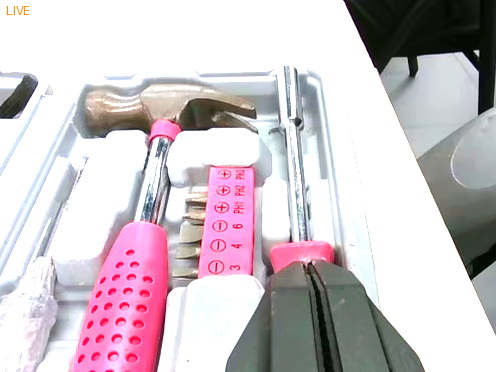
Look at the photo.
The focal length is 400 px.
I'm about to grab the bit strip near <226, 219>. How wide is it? Something like 0.014 m.
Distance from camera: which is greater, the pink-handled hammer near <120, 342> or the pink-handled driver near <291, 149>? It's the pink-handled driver.
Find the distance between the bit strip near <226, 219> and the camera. The camera is 0.120 m from the bit strip near <226, 219>.
